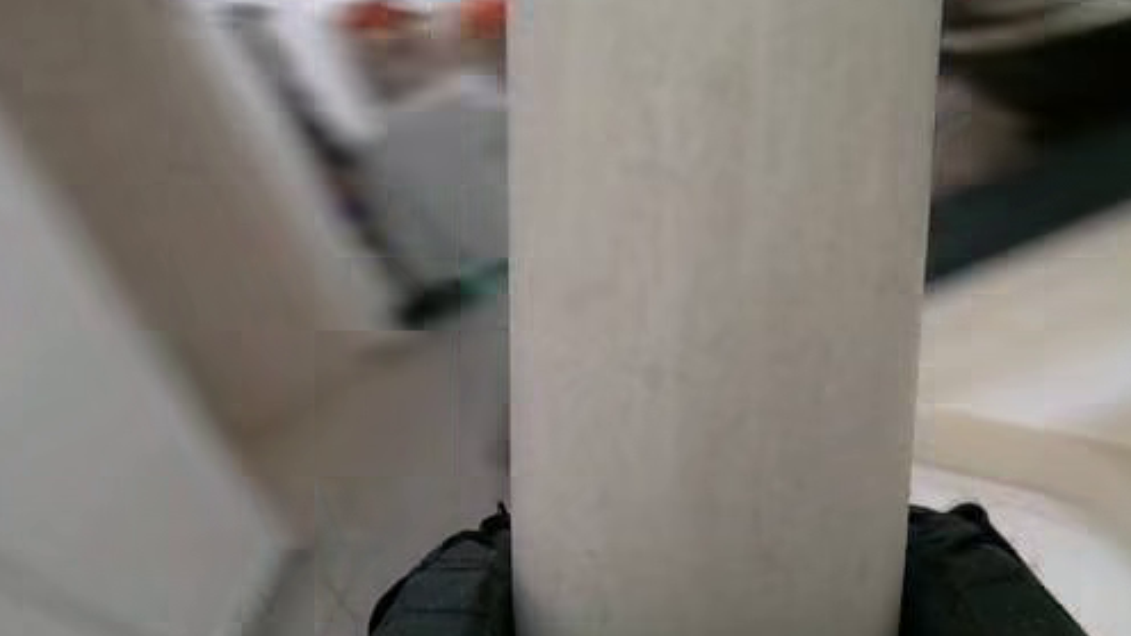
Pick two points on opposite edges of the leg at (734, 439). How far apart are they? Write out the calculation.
Real span ≈ 3.1 cm
Opposite edges: (514, 439), (910, 439)
Apparent span = 910 - 514 = 396 px
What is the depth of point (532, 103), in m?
0.070
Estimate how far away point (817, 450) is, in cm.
6.6
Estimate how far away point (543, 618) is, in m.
0.074
